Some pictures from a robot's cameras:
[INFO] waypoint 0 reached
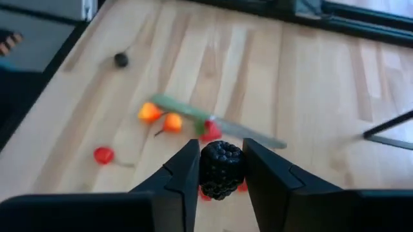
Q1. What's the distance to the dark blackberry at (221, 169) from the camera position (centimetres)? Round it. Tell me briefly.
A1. Somewhere near 9 centimeters.

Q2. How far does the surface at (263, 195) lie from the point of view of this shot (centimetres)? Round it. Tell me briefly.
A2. About 8 centimeters.

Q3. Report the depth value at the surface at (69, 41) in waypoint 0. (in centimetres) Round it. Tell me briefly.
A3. Close to 38 centimeters.

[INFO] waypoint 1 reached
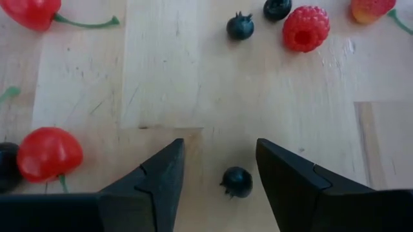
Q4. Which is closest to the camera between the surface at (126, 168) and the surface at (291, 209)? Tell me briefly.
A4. The surface at (291, 209), by the look of it.

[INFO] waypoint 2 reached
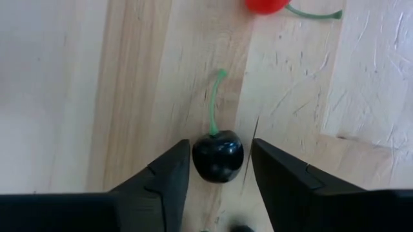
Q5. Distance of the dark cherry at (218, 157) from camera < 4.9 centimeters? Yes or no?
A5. no

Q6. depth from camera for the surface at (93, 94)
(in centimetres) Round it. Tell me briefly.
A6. About 11 centimeters.

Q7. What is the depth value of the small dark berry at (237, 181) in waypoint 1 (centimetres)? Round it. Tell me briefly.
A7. 10 centimeters, roughly.

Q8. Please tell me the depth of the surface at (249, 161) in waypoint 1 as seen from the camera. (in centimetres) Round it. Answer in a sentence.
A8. It's 11 centimeters away.

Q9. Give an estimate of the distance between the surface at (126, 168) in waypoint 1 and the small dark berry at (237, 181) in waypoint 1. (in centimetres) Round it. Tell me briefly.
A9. ~6 centimeters

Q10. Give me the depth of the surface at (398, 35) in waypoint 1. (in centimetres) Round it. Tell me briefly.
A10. Roughly 13 centimeters from the viewpoint.

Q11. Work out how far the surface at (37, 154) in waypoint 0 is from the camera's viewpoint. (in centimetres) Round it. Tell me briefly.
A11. 29 centimeters from the camera.

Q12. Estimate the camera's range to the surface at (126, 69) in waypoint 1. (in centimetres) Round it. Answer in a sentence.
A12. The depth is 12 centimeters.

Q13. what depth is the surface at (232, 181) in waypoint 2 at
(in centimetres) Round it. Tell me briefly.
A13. Maybe 11 centimeters.

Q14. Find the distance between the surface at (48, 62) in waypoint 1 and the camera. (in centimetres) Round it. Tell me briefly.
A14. Around 11 centimeters.

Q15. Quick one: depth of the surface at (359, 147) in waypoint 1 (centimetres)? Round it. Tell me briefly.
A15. Maybe 12 centimeters.

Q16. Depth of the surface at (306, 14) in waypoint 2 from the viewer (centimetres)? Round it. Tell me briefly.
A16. Somewhere near 11 centimeters.

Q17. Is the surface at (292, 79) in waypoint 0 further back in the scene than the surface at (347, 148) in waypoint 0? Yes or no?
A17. yes

